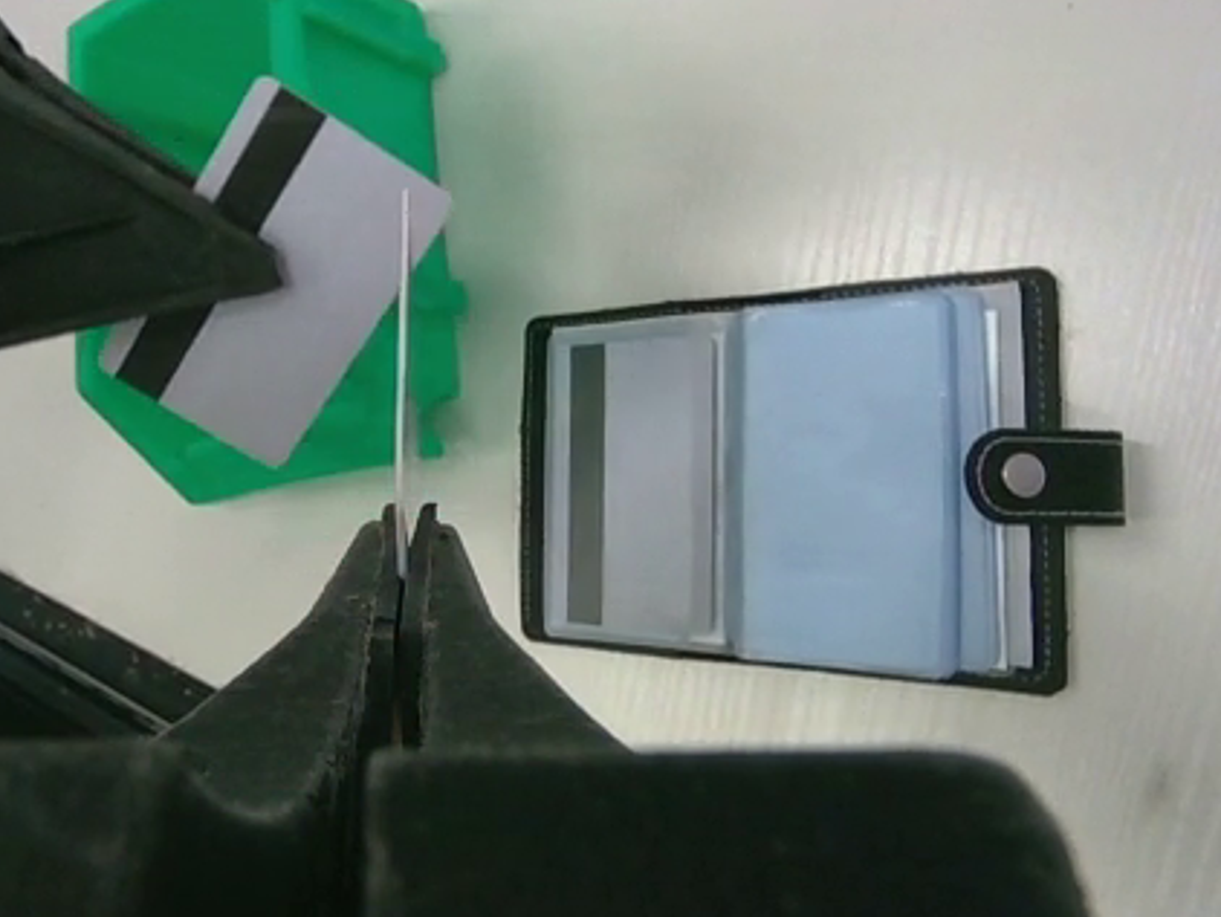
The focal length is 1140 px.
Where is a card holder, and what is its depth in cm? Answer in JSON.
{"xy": [834, 481], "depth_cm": 29.5}
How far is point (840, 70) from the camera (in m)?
0.317
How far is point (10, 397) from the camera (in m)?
0.573
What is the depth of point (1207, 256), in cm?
25.8
